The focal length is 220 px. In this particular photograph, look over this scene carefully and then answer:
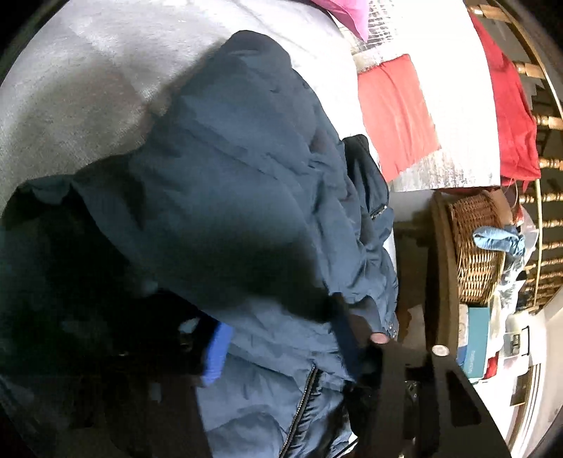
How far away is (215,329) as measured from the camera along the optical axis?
0.272 ft

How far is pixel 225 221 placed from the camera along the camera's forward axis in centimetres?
8.5

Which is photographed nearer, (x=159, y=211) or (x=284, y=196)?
(x=159, y=211)

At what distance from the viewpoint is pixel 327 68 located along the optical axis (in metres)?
0.272

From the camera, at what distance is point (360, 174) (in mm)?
246

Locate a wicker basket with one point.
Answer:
[474,247]

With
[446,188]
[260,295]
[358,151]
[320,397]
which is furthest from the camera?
[446,188]

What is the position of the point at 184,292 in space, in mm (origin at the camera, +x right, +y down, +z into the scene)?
(-40, 21, 81)

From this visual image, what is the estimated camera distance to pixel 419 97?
20.44 inches

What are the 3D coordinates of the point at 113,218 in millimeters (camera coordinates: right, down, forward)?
(-62, -8, 61)

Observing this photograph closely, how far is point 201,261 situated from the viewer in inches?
3.25

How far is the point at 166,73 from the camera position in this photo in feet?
0.295

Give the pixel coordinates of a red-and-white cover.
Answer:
(398, 113)

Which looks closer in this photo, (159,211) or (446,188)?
(159,211)

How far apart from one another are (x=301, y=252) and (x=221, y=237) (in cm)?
4.0

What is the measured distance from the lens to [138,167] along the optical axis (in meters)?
0.065

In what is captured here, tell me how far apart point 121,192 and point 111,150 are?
31mm

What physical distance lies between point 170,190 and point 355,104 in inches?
18.10

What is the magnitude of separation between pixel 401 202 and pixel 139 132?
1.150 metres

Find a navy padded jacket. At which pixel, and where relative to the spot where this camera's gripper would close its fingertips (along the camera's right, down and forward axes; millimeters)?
(245, 197), offset (-14, -53, -43)

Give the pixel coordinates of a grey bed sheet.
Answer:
[88, 81]
